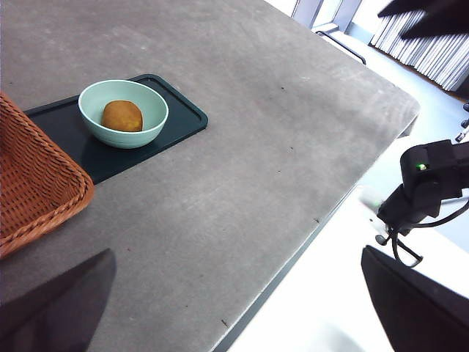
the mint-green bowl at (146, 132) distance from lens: 47 cm.
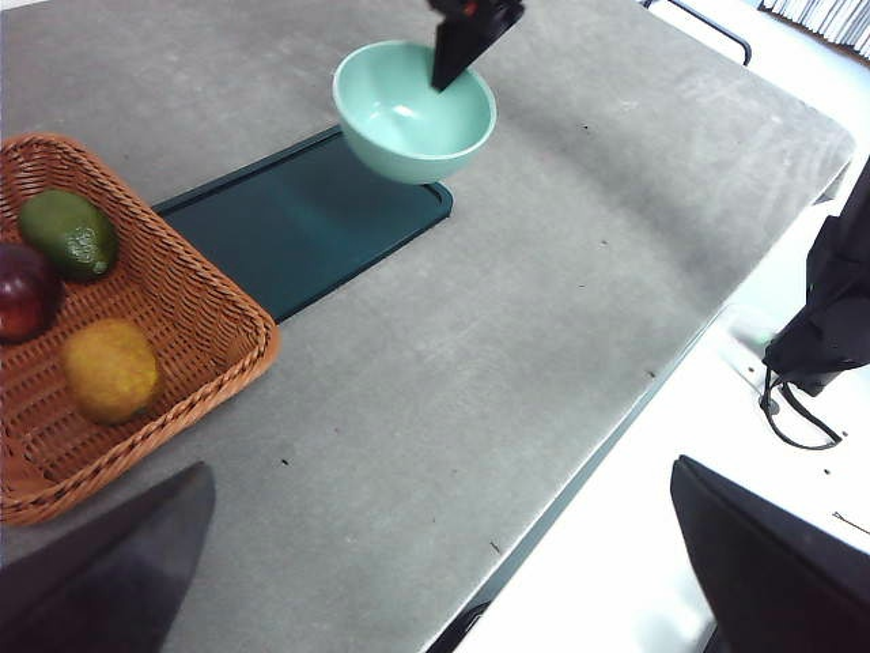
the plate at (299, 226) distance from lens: 57 cm.
